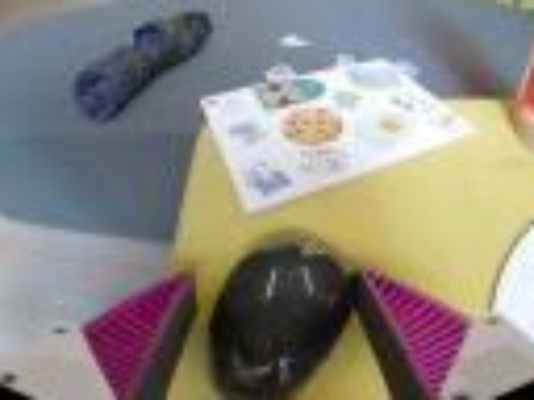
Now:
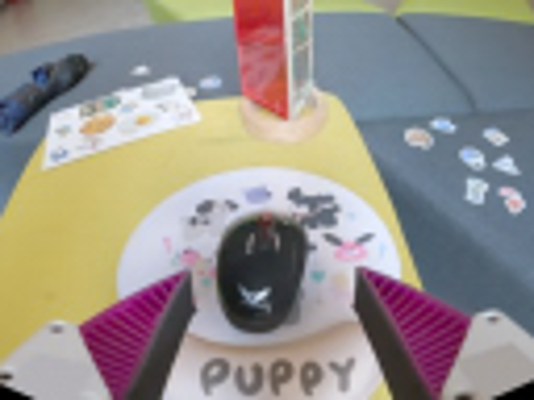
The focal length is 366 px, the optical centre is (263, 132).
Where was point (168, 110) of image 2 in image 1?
[416, 110]
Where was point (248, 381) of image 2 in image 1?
out of view
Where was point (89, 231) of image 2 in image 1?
hidden
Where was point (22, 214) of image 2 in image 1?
hidden
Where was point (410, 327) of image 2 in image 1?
on the gripper
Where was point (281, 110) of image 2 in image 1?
out of view
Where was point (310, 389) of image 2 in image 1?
out of view
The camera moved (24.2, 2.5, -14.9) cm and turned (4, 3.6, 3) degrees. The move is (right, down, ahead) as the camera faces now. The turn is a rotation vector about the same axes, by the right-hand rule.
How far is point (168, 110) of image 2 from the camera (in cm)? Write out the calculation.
Match in image 1: (416, 110)
Lens distortion: too large to triangulate
Depth by eye ≈ 46.5 cm
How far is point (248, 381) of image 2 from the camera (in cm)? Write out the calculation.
Match in image 1: out of view, so can't triangulate
Depth by eye ≈ 18.0 cm
